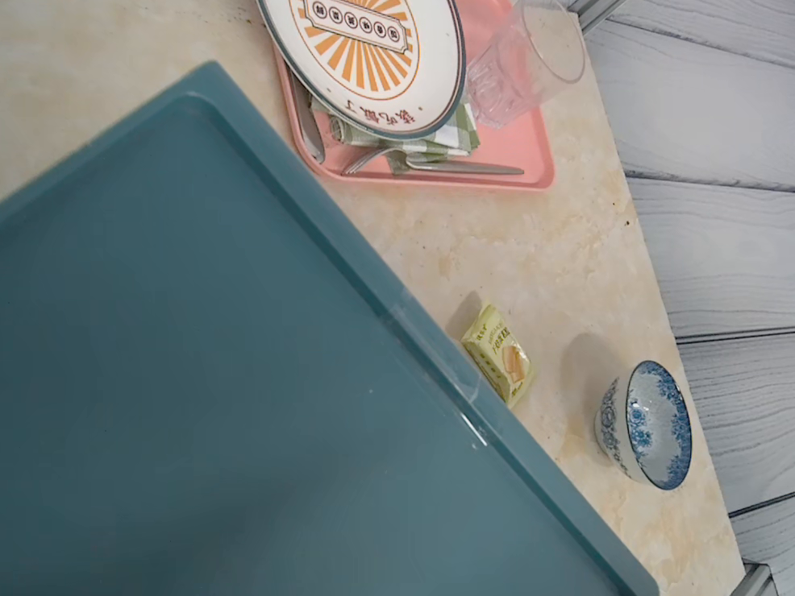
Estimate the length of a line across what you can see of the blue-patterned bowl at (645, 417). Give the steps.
True size ≈ 12.0 cm
Opposite edges: (620, 378), (675, 487)
Size in pixels = √((675 - 620)² + (487 - 378)²) = 122 px
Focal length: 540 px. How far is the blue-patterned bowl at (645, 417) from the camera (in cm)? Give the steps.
Depth = focal length · true size / size in pixels = 540 · 12.0 / 122 = 53.1 cm
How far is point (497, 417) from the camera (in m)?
0.152
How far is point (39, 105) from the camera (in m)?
0.307
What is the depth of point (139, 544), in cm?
9.9
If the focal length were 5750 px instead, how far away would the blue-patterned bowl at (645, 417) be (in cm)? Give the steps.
Depth = focal length · true size / size in pixels = 5750 · 12.0 / 122 = 565.6 cm
